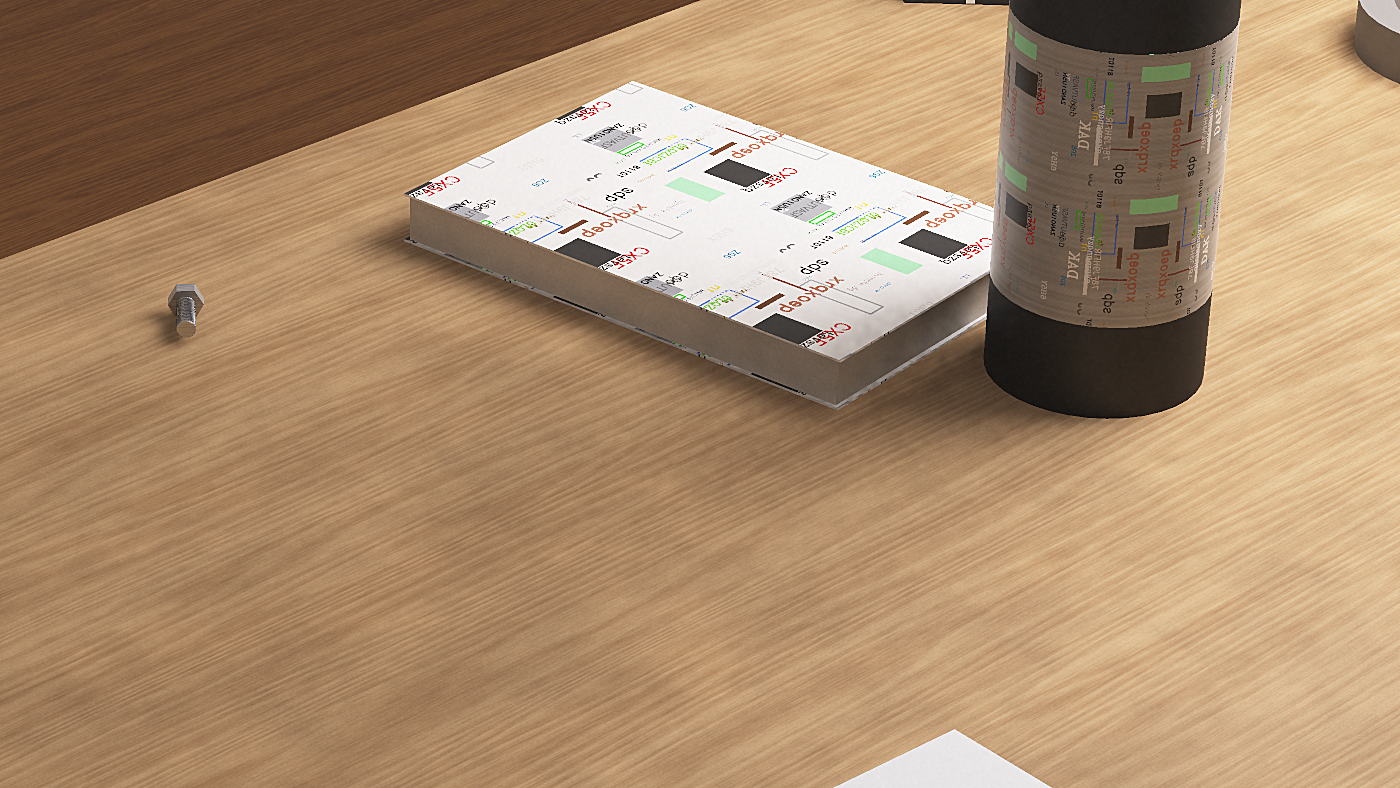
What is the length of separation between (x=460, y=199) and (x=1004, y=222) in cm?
24.5

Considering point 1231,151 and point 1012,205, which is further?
point 1231,151

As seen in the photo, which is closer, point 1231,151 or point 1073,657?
point 1073,657

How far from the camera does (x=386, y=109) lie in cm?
364.6

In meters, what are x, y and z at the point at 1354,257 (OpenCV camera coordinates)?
(0.276, -0.058, 1.798)

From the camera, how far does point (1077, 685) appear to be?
1.492 m

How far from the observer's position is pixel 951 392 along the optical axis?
66.14 inches

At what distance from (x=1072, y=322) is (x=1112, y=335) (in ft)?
0.053

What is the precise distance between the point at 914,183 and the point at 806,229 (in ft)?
0.217

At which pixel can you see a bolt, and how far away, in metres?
(185, 307), 1.701 metres

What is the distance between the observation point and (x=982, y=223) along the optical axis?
176.4 centimetres

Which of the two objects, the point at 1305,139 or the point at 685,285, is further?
the point at 1305,139

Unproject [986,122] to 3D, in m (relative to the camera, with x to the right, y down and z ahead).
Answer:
(0.128, -0.121, 1.906)

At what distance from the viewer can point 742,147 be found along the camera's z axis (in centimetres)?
182.2

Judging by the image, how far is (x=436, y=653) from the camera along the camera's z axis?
4.911 feet

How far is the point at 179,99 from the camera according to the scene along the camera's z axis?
143.70 inches

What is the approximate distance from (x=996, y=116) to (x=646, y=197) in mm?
211

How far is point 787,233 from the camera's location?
175.0 centimetres
